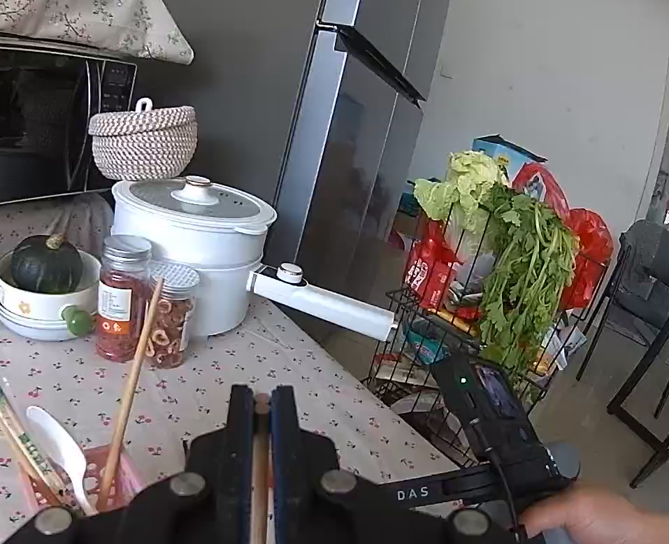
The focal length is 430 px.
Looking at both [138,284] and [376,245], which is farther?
[376,245]

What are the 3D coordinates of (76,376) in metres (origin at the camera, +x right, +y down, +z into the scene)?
(-0.287, 0.118, 0.411)

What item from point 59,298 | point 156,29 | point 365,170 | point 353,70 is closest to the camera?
point 59,298

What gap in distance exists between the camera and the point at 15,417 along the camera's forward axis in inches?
7.24

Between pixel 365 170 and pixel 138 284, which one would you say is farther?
pixel 365 170

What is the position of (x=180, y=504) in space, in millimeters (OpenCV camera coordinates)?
(-26, 42, 65)

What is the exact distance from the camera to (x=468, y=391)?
263mm

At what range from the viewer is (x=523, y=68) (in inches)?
98.47

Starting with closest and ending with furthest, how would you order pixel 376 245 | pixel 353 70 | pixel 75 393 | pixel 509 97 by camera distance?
pixel 75 393
pixel 353 70
pixel 376 245
pixel 509 97

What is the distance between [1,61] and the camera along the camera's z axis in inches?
15.87

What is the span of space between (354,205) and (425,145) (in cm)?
203.8

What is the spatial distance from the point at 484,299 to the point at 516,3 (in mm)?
2934

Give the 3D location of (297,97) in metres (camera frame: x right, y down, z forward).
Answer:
(-0.059, -0.319, 0.741)

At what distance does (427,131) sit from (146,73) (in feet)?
7.62

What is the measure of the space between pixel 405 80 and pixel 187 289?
0.92 meters

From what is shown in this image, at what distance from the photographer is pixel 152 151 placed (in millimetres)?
541

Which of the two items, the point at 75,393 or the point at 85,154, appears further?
the point at 85,154

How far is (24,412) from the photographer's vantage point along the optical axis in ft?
1.08

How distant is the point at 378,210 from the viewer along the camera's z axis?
4.242 feet

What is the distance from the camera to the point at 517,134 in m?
2.62

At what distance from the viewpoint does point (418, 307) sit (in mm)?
659

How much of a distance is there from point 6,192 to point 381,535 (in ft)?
2.25

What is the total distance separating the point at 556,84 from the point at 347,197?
2.38 meters
